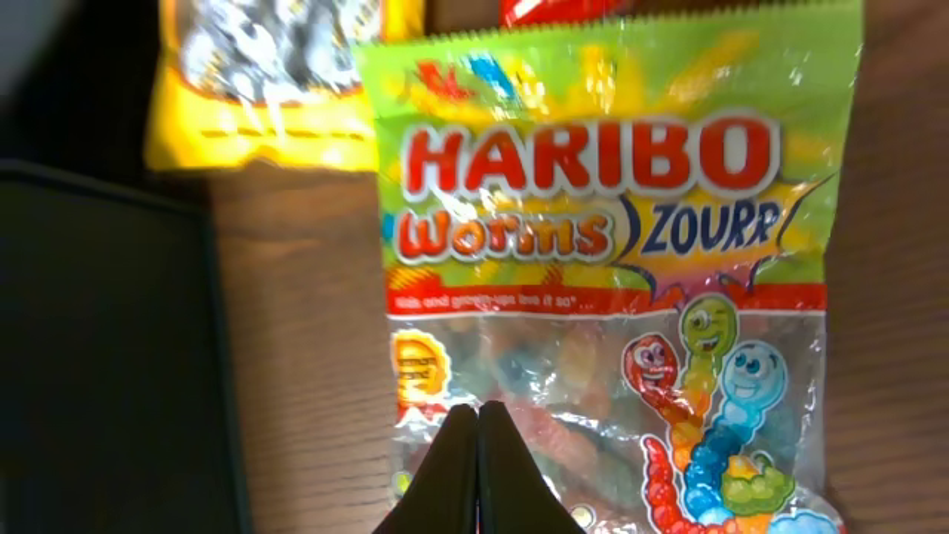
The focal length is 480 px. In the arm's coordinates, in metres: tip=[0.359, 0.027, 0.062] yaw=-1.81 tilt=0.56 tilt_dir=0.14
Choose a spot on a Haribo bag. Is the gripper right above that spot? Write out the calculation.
Haribo bag: pixel (608, 298)
Where the gripper would land: (509, 396)
Gap right in the image ≈ 0.029 m
Gap up in the image ≈ 0.029 m
Image right, in the arm's axes = (cos(yaw), sin(yaw)) = (cos(-1.81), sin(-1.81)) = (-0.237, -0.972)
Image up, in the arm's axes = (-sin(yaw), cos(yaw)) = (0.972, -0.237)
Move = gap right × image right + gap up × image up = 0.029 × (-0.237, -0.972) + 0.029 × (0.972, -0.237) = (0.021, -0.035) m
Target = tip + move = (0.359, 0.027) + (0.021, -0.035) = (0.380, -0.008) m
Length of the move = √(0.021² + (-0.035)²) = 0.041 m
Lined up (within 0.02 m)? 0.041 ≥ 0.02, so no
